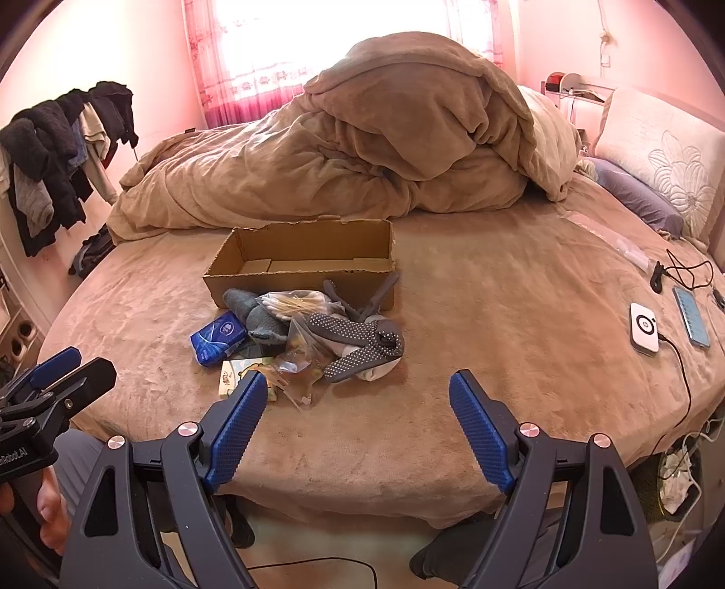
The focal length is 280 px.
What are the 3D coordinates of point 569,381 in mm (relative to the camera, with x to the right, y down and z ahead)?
(243, 97, 244)

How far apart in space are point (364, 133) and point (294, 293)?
0.34 metres

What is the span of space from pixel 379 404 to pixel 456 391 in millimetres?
170

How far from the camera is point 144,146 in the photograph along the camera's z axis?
1573 mm

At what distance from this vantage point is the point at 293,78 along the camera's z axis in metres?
2.03

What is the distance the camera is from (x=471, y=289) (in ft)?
1.22

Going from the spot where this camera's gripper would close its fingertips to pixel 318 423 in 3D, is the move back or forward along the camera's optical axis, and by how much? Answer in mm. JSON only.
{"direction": "forward", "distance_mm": 133}

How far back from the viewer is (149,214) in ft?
1.99

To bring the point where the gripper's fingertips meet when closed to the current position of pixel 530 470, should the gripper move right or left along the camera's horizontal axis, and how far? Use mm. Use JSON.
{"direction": "right", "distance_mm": 47}

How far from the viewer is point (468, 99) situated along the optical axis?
0.33m

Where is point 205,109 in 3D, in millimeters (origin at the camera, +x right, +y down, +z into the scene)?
(-1651, -2032, 2179)

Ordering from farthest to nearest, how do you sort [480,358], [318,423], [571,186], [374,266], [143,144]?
1. [143,144]
2. [571,186]
3. [374,266]
4. [480,358]
5. [318,423]

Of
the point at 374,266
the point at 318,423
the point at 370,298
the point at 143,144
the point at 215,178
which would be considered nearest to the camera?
the point at 318,423

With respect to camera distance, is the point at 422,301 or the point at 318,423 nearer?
the point at 318,423

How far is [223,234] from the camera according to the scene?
1.875ft

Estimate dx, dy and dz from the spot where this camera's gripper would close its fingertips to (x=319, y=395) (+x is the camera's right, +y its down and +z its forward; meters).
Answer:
(-0.042, 0.068, 0.153)

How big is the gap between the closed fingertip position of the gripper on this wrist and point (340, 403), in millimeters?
163

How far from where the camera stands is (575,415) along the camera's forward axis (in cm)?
21.5

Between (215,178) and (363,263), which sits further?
(215,178)

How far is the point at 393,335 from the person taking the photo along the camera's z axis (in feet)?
0.82

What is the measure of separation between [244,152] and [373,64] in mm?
350

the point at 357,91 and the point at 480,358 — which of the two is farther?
the point at 357,91

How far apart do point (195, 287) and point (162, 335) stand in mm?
108

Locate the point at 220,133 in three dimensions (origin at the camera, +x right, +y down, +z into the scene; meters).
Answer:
(-0.463, -0.551, 0.738)

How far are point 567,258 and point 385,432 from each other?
43.7cm

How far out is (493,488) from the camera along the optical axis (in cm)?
20.0

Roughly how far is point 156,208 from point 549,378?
0.91 meters
